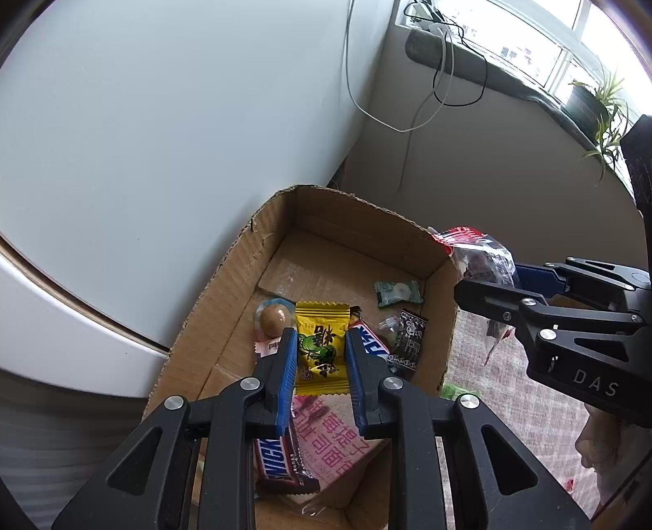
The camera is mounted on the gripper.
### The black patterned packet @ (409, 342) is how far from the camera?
Roughly 19.2 cm.

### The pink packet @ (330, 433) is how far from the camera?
Roughly 14.0 cm.

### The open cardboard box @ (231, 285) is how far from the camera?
Roughly 18.8 cm.

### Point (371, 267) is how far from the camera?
Roughly 25.3 cm.

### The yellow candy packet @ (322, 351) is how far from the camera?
Roughly 11.6 cm.

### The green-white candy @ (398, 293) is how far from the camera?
Roughly 23.5 cm.

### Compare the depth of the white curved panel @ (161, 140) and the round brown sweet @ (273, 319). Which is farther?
The round brown sweet.

